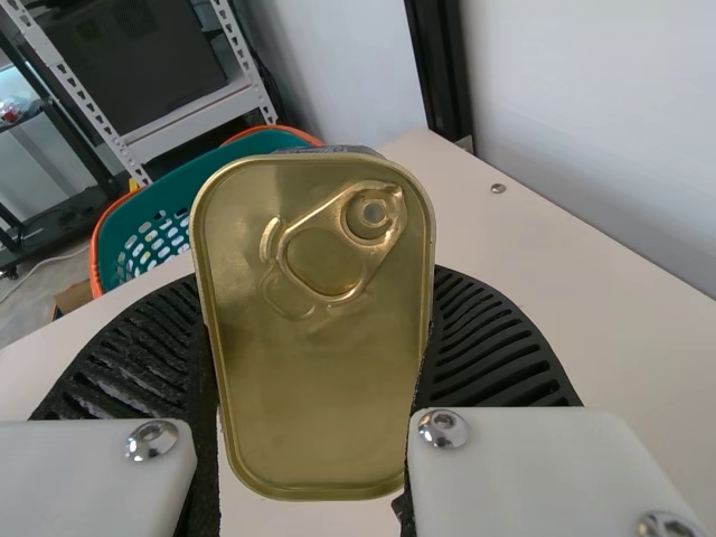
Q1. Is it the teal basket or the can that's farther from the camera? Use a full sentence.
A1. Depth comparison of the teal basket and the can: the farther is the teal basket.

Q2. What would you say the width of the can is? No need to be exact. Use a full sentence.
A2. The span of the can from edge to edge is 0.05 metres.

